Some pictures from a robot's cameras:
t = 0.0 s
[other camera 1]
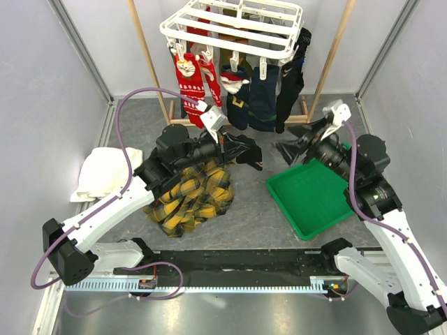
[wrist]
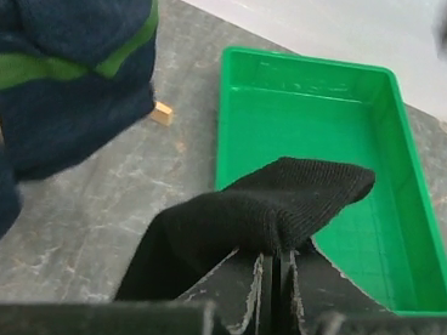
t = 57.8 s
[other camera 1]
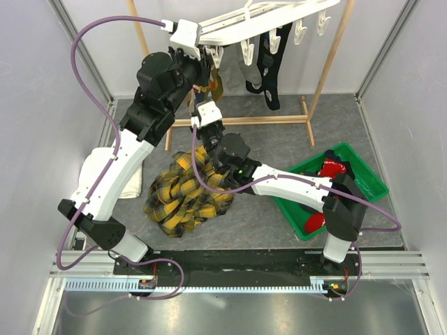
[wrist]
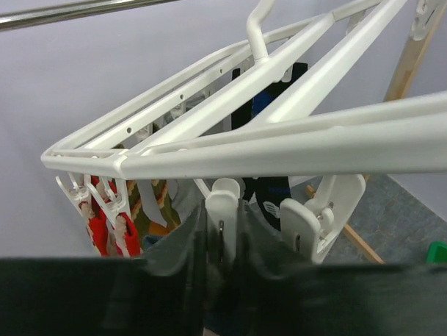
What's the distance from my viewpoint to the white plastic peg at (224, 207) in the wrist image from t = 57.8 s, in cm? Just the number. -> 12.5
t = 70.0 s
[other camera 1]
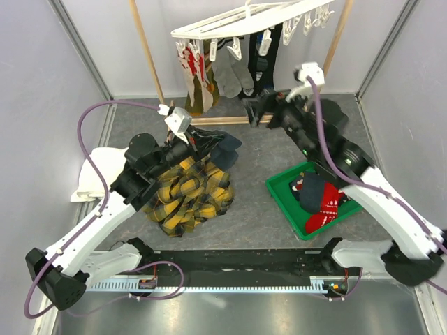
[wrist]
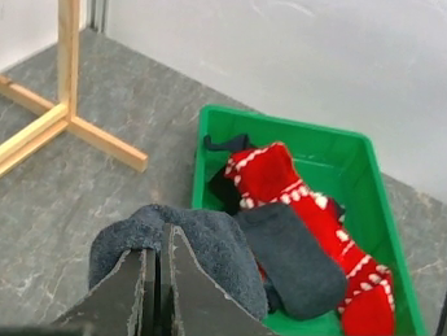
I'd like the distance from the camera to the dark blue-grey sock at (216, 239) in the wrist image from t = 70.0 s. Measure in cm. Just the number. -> 15.6
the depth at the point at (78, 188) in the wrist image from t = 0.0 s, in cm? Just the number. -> 55.1
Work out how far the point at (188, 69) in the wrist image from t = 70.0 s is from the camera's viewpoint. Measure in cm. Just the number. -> 92.0
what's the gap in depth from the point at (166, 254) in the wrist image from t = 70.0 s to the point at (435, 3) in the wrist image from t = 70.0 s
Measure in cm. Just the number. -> 57.2
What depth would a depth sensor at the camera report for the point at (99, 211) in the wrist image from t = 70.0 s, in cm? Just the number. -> 61.6
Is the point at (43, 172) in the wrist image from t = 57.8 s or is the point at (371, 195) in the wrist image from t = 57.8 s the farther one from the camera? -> point at (371, 195) in the wrist image from t = 57.8 s
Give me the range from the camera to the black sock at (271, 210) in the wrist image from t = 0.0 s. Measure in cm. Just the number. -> 10.6
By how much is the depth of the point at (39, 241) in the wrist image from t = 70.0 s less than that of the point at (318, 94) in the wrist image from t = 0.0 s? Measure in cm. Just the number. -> 12.4
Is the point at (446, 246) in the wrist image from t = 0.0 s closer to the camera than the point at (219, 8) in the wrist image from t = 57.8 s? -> no
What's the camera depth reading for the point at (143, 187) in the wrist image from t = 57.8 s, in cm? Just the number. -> 43.4
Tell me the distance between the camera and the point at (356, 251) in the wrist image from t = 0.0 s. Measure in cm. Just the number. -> 53.8
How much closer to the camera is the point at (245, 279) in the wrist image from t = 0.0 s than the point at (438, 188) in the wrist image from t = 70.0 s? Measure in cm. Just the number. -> 73.4
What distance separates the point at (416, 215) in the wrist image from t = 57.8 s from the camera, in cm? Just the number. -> 72.6
